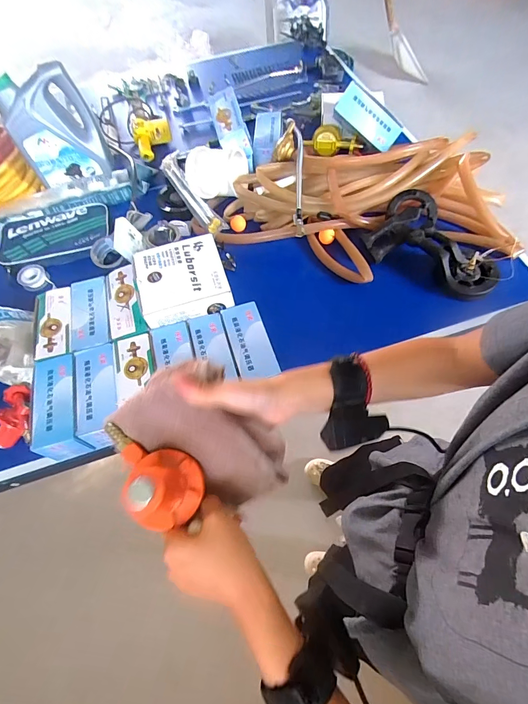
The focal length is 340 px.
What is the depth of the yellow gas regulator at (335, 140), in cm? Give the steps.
Edge pixels: (306, 144), (362, 144)
Real size ~ 16.9 cm
Size in the image = 362 - 306 = 56 px
Depth = focal length * real size / size in the image = 340 * 16.9 / 56 = 102.6 cm
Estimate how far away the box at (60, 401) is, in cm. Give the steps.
Edge pixels: (42, 360), (66, 460)
Real size ~ 19.7 cm
Size in the image = sqrt((66 - 42)**2 + (460 - 360)**2) = 103 px
Depth = focal length * real size / size in the image = 340 * 19.7 / 103 = 65.0 cm
